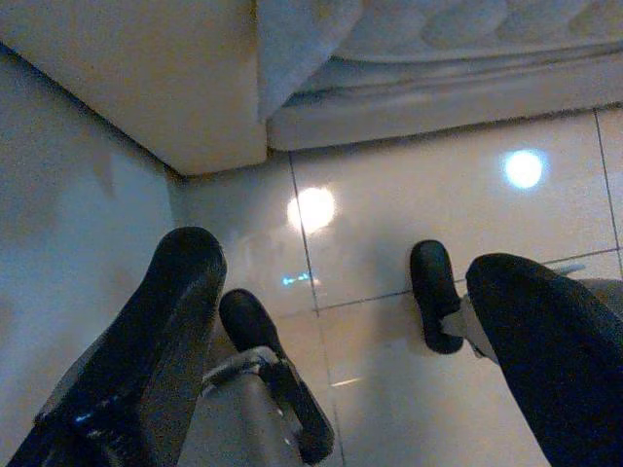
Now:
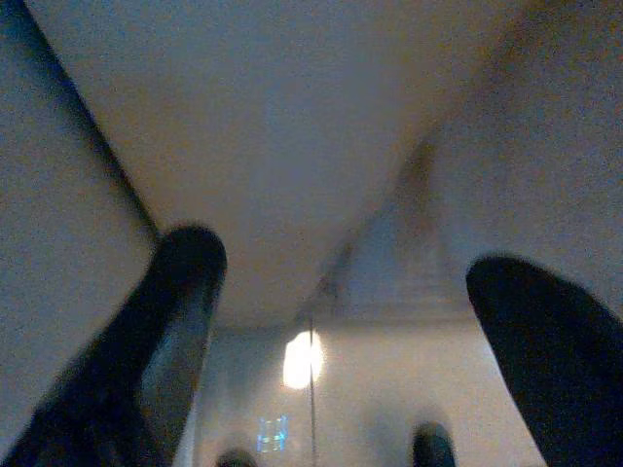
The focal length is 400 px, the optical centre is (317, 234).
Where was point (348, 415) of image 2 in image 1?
[344, 245]
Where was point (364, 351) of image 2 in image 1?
[354, 180]
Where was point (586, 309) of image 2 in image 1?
on the gripper
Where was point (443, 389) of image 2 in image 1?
[441, 207]
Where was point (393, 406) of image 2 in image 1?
[390, 230]
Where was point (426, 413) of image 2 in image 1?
[424, 232]
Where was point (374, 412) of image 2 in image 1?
[370, 238]
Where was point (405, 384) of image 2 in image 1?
[401, 208]
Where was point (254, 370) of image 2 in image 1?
[240, 214]
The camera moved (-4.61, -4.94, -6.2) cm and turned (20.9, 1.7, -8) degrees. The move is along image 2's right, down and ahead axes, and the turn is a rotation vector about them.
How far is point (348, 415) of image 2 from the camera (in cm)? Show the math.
Same point in image 1: (344, 245)
Lens distortion: small
With the camera's turn undone = (344, 245) rotated by (-20.9, -1.7, 8) degrees = (321, 402)
Parallax in x = 321 - 348 = -27 px
Pixels from centre = 321 - 317 = 4 px
Depth = (focal length × move right - pixels from centre × move ahead) / parallax = (400 × (-4.61) - 4 × (-6.2)) / (-27) = (-1844 - (-24.8)) / (-27) = -1819.2 / (-27) = 67.4 cm
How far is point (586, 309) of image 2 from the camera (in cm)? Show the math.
Same point in image 1: it moves with the camera, so can't triangulate
Depth ≈ 7.3 cm
